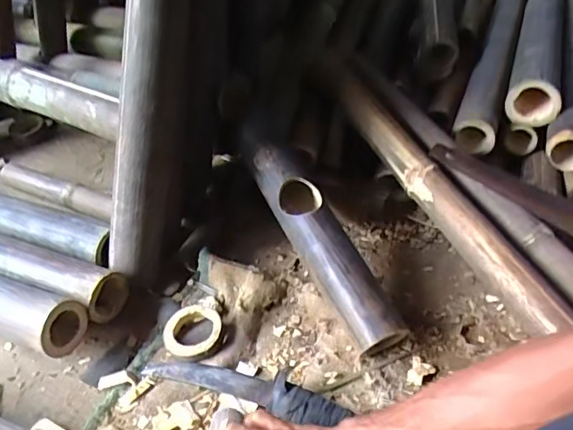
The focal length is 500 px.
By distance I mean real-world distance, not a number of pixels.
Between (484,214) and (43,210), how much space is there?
0.654 m

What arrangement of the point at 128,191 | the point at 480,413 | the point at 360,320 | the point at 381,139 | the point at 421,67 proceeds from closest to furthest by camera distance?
the point at 480,413 < the point at 360,320 < the point at 128,191 < the point at 381,139 < the point at 421,67

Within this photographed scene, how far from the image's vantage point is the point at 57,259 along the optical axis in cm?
70.2

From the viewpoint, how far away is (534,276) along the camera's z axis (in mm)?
614

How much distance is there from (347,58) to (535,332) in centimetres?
56.6

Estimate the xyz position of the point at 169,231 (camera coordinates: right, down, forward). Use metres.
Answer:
(-0.190, 0.026, 0.815)

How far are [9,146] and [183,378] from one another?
0.696 m

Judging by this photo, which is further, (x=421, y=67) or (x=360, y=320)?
(x=421, y=67)

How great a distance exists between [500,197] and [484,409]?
1.274ft

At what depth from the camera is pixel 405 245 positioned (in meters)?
0.785

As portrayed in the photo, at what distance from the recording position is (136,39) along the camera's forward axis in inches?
23.57

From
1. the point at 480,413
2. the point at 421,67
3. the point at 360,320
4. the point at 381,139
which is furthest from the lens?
the point at 421,67

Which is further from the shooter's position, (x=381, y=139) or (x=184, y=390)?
(x=381, y=139)

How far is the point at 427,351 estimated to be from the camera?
2.092ft

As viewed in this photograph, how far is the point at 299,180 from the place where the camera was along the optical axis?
709mm

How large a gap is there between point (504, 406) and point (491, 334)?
0.302m

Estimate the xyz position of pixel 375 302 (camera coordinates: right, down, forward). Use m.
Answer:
(0.108, 0.106, 0.611)

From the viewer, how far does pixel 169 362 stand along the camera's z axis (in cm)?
64.6

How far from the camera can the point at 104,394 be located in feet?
2.018

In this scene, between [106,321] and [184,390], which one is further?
[106,321]

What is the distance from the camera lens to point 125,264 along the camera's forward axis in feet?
2.338

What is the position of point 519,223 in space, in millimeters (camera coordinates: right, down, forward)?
(311, 11, 673)

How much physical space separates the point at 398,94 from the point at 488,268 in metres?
0.376
